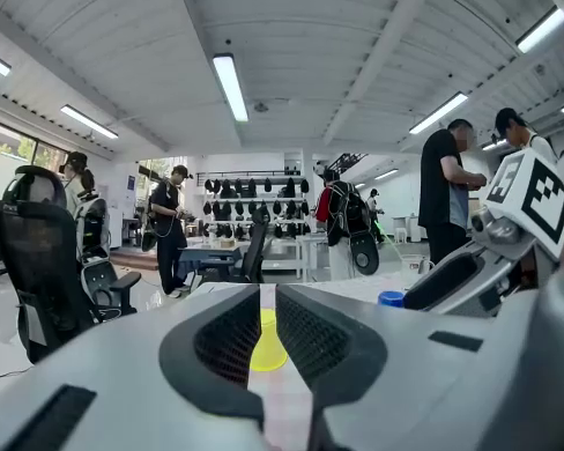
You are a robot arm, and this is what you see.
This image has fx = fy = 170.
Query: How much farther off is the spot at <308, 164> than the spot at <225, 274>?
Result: about 2.52 metres
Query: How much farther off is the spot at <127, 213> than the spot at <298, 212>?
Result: about 0.73 metres
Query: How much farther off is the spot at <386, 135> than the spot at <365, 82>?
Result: about 1.77 metres
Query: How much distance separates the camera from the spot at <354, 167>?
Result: about 4.90 metres
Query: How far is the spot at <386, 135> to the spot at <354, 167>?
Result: about 1.47 metres
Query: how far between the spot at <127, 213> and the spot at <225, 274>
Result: about 4.93 metres
